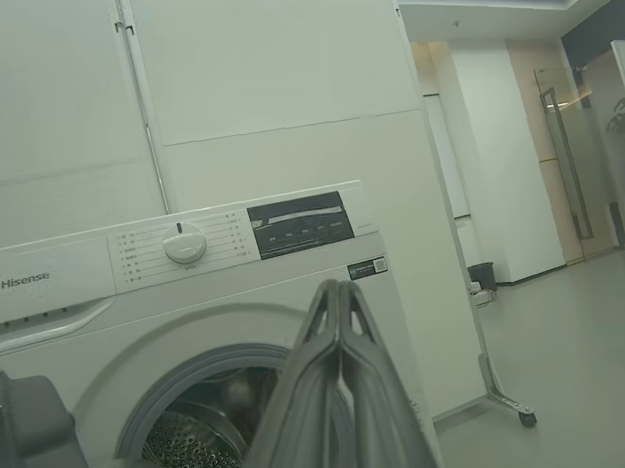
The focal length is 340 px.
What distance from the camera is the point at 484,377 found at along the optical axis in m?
1.163

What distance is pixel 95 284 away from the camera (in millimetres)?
411

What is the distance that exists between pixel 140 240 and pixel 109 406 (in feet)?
0.660

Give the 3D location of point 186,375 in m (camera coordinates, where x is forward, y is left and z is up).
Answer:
(0.427, 0.157, -0.178)

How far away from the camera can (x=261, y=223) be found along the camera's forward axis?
48.7 cm

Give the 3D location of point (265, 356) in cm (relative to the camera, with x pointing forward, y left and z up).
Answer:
(45.9, 6.2, -16.7)

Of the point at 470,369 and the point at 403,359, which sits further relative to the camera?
the point at 470,369

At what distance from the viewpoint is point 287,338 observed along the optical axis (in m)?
0.470

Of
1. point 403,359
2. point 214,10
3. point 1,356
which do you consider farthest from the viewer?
point 214,10

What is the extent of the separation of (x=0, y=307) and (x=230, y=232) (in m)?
0.265

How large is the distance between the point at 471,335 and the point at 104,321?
1.122m

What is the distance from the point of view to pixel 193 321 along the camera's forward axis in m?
0.441

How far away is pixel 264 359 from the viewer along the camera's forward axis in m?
0.458

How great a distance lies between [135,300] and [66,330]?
0.078m

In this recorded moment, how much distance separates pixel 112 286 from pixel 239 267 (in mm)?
151

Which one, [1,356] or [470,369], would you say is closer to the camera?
[1,356]

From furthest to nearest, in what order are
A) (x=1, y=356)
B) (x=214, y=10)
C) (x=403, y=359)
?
1. (x=214, y=10)
2. (x=403, y=359)
3. (x=1, y=356)

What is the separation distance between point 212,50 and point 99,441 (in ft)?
3.092

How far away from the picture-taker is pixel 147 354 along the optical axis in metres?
0.420

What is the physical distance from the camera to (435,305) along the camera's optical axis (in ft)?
3.673

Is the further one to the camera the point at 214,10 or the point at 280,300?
the point at 214,10

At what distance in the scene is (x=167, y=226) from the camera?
17.93 inches

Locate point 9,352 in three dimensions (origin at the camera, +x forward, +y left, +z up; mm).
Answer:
(376, 333, -130)
